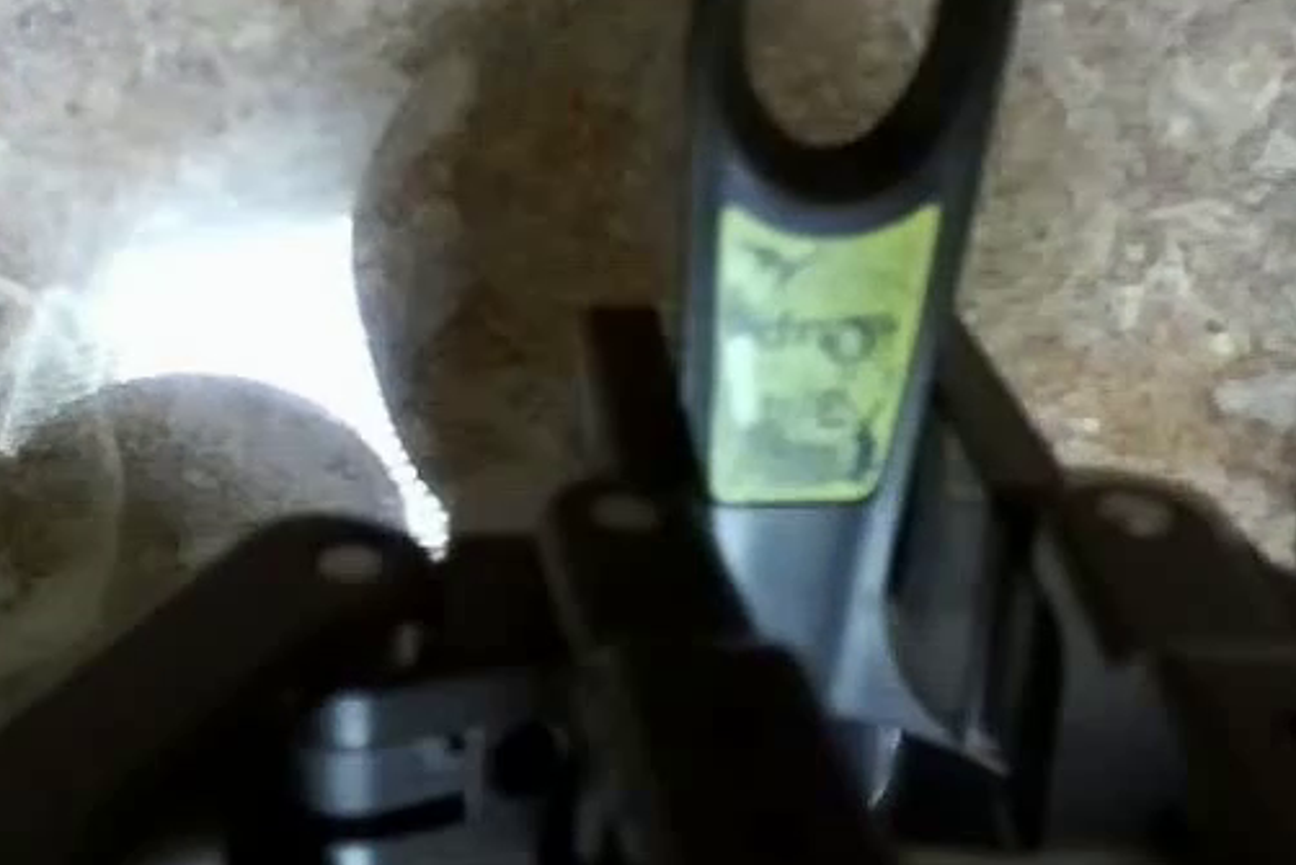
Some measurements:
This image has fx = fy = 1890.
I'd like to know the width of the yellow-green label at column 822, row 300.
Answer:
0.6in
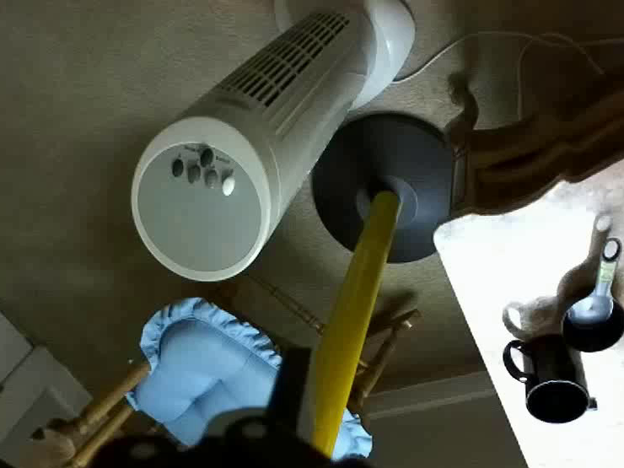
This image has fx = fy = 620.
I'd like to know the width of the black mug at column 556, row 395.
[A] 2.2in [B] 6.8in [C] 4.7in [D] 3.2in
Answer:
D
